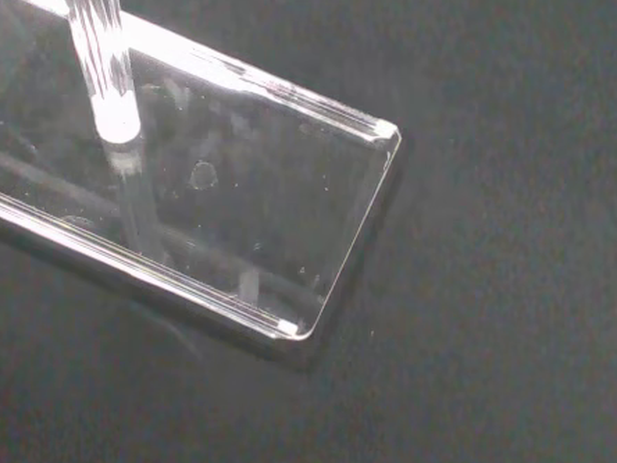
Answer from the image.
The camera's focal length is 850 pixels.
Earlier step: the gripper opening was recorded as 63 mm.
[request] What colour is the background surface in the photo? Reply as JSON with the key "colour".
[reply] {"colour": "dark grey"}
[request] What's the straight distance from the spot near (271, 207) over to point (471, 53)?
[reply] 11.4 cm
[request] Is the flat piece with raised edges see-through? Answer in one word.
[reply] Yes
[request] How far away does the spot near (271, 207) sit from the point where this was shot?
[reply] 31.5 cm
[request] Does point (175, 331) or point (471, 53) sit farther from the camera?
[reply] point (471, 53)
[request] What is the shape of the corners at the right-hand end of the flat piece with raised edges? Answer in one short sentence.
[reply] The corners are rounded.
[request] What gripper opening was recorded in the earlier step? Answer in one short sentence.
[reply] The recorded gripper opening was 63 mm.
